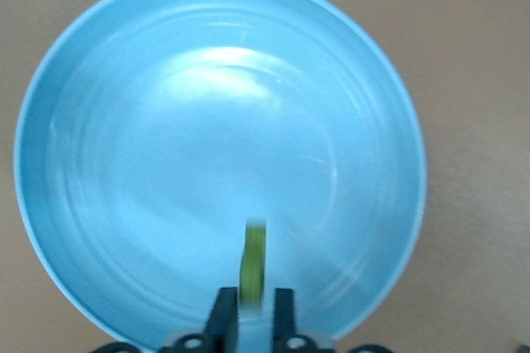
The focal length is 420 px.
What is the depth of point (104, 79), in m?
0.20
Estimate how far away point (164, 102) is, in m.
0.21
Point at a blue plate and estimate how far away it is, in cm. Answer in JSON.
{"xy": [211, 100], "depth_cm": 21.0}
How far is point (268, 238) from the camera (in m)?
0.23
